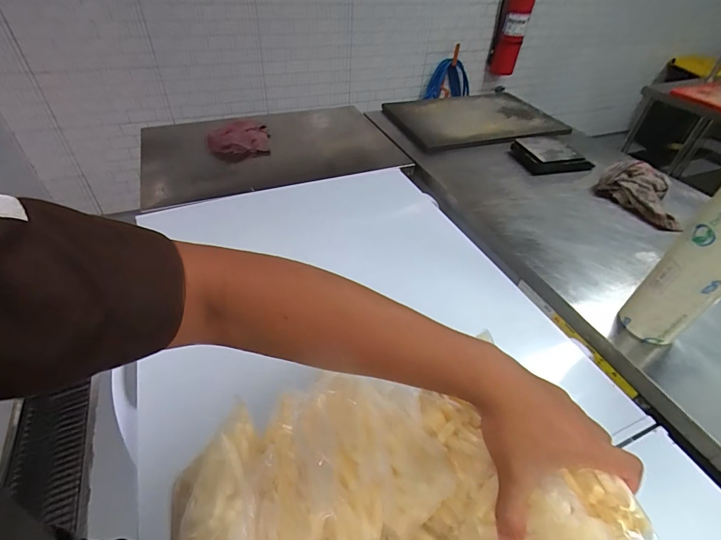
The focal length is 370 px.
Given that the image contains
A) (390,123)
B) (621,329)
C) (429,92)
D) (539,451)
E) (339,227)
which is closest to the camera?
(539,451)

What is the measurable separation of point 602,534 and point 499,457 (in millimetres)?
85

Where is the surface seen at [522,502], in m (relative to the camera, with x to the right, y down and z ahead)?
(0.120, 0.172, 0.273)

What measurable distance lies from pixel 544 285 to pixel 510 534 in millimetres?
588

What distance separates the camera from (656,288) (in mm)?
616

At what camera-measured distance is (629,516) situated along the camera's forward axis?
0.269 meters

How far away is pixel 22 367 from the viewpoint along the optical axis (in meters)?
0.195

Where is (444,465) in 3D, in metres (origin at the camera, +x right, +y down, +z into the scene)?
(0.069, 0.160, 0.302)

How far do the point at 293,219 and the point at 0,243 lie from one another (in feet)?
2.795

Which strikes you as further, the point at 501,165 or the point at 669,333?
the point at 501,165

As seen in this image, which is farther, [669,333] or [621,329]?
[621,329]

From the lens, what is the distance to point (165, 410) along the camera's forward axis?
57.9 centimetres

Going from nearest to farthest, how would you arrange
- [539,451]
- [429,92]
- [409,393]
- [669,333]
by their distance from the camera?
[539,451], [409,393], [669,333], [429,92]

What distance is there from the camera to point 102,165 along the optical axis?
0.613 metres

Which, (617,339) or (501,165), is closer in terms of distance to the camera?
(617,339)

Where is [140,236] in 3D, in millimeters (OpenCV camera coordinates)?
(-150, -23, 252)

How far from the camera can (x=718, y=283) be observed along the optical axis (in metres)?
0.546

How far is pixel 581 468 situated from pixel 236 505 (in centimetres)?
27.4

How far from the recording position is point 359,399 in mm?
348

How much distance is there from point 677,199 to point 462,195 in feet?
2.073

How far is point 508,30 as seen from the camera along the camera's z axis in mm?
2176

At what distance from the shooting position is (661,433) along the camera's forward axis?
1.780 feet

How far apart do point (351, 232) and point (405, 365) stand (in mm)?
846
